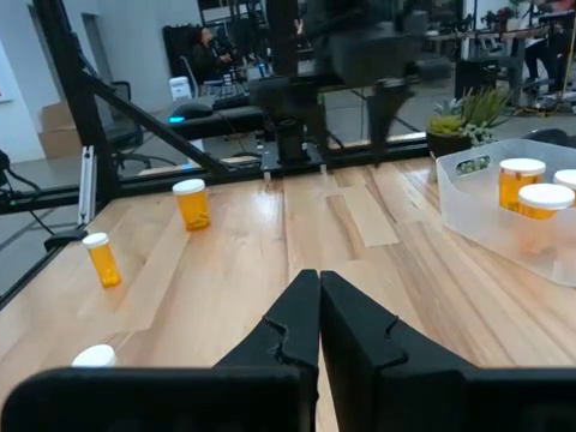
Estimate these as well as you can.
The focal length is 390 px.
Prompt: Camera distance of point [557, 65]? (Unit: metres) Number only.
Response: 3.595

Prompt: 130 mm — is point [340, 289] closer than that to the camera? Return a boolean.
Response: true

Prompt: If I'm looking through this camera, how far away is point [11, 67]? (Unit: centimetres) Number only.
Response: 427.3

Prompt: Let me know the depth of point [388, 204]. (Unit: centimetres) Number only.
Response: 56.2

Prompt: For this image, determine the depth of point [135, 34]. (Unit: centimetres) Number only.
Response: 467.5

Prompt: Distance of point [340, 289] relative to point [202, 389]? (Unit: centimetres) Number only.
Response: 5.9

